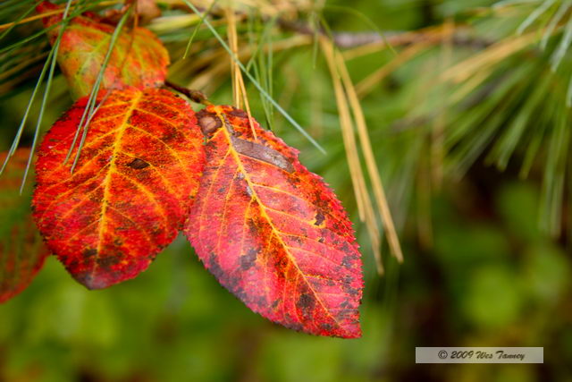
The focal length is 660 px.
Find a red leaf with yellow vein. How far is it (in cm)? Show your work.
Position in the image: (274, 230)
Endpoints: (199, 112), (346, 337)
Size in pixels = sqrt((346 - 199)**2 + (337 - 112)**2) = 269 px
Physical size ~ 6.3 cm
Depth = focal length * physical size / size in pixels = 660 * 6.3 / 269 = 15.5 cm
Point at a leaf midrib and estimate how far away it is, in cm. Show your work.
Position in the image: (270, 220)
Endpoints: (216, 111), (347, 333)
Size in pixels = sqrt((347 - 216)**2 + (333 - 111)**2) = 258 px
Physical size ~ 6.1 cm
Depth = focal length * physical size / size in pixels = 660 * 6.1 / 258 = 15.6 cm
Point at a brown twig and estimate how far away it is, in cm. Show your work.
Position in the image: (189, 93)
Endpoints: (164, 81), (212, 104)
Size in pixels = sqrt((212 - 164)**2 + (104 - 81)**2) = 53 px
Physical size ~ 1.4 cm
Depth = focal length * physical size / size in pixels = 660 * 1.4 / 53 = 17.4 cm
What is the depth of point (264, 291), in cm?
15.1
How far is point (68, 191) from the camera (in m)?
0.150
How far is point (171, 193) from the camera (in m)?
0.151
